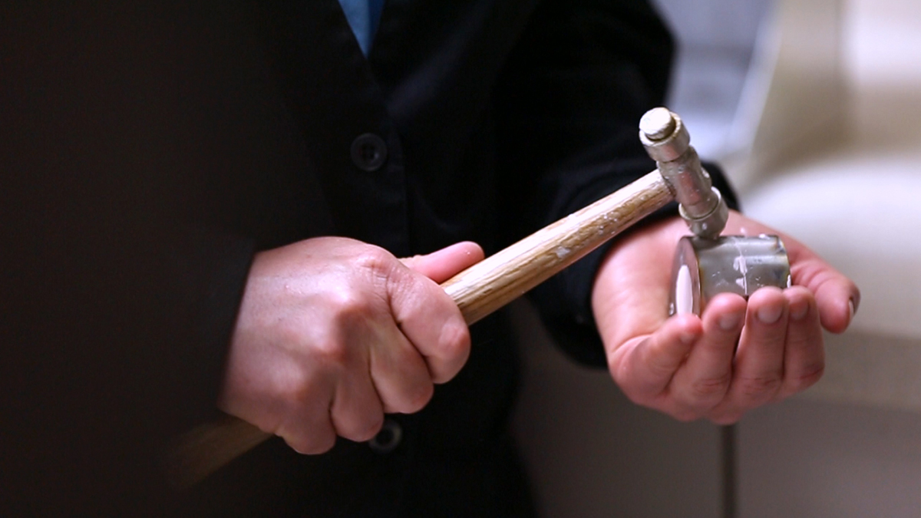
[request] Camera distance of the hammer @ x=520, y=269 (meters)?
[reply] Looks like 0.465 meters.
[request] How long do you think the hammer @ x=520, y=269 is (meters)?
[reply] Somewhere around 0.245 meters.
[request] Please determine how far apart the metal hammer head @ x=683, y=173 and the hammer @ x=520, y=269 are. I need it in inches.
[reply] 3.0 inches or so.
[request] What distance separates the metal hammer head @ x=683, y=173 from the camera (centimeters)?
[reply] Somewhere near 46.3 centimeters.
